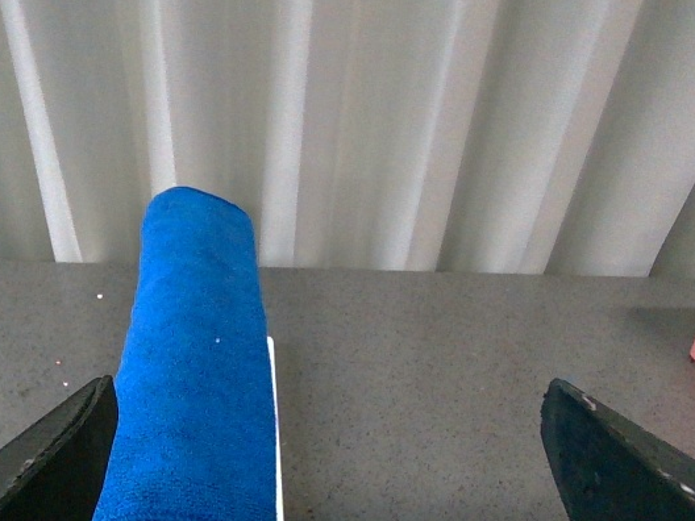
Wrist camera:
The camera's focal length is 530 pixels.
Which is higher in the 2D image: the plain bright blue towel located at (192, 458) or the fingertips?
The fingertips
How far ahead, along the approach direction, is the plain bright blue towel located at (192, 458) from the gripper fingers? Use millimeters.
118 mm
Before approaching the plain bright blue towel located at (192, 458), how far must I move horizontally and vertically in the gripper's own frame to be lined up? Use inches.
Left: 2.1 in and down: 5.7 in
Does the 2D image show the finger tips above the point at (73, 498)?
Yes
